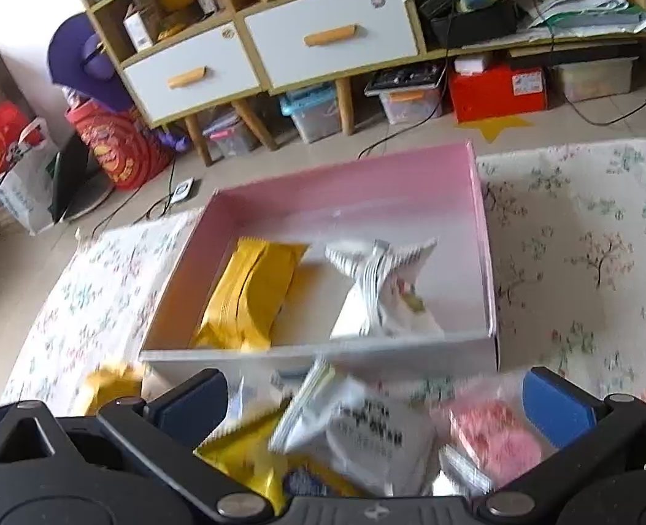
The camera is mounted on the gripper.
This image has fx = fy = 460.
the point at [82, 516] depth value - 4.9 cm
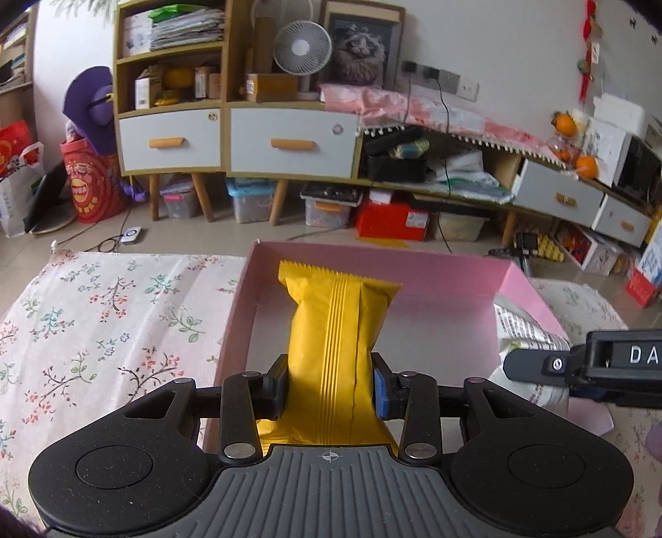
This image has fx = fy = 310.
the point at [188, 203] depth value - 94.3 cm
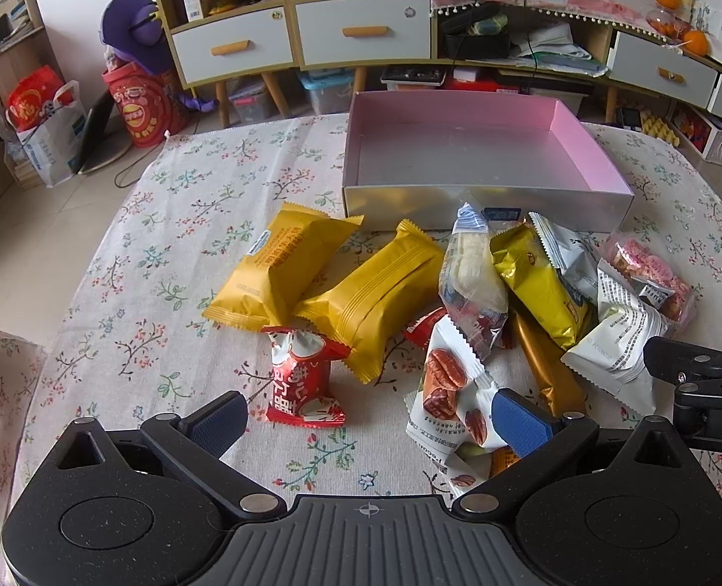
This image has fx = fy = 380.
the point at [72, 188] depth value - 111.8 cm
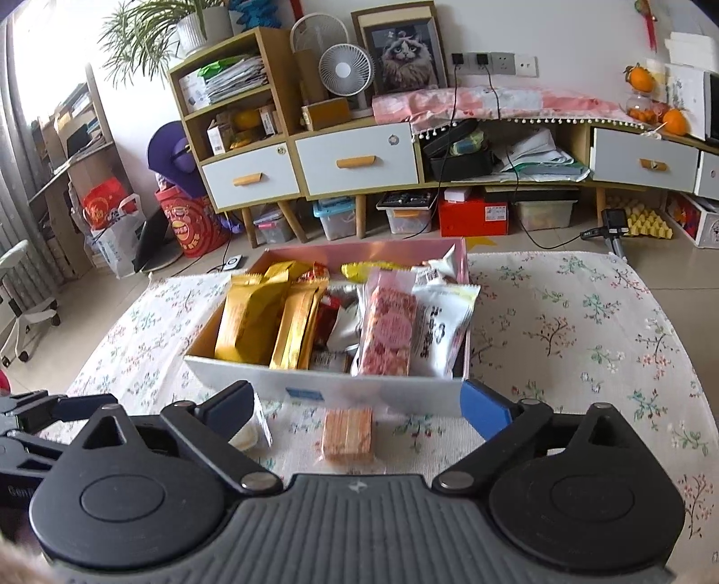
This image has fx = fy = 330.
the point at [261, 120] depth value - 104.9 cm
